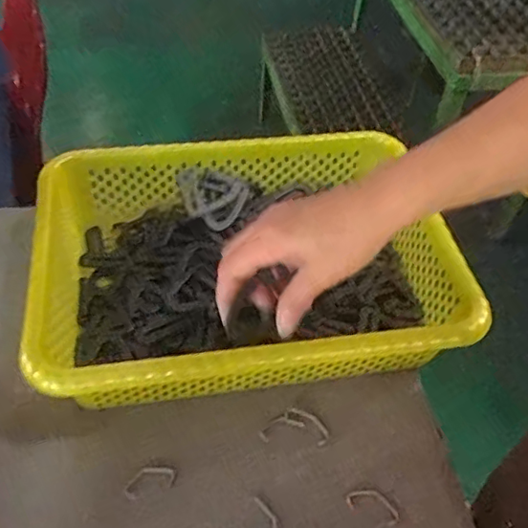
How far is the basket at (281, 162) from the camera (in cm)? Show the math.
Edges: (18, 360), (490, 303)
Physical span ≈ 43.2 cm
Span in the image = √((490 − 18)² + (360 − 303)²) = 475 px
Focal length ≈ 570 px
Distance from the camera = focal length × physical span / span in the image = 570 × 43.2 / 475 = 51.8 cm
